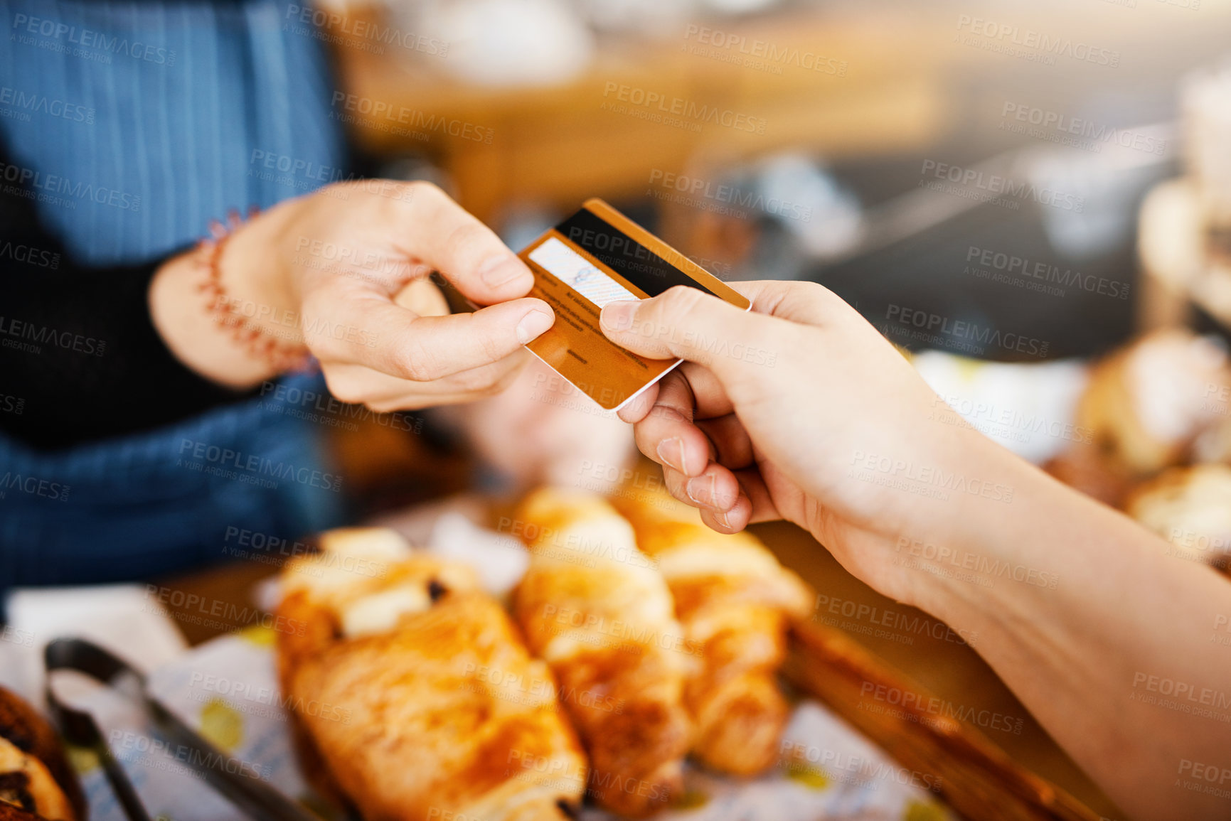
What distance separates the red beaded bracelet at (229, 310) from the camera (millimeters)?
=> 320 mm.
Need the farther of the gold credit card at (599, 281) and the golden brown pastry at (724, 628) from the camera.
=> The golden brown pastry.
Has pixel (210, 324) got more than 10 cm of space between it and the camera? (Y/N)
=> Y.
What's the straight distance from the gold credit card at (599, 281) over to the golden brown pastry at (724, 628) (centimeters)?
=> 13.2 cm.
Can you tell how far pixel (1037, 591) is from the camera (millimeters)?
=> 225 mm.
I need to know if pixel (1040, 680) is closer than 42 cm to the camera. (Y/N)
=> Y.
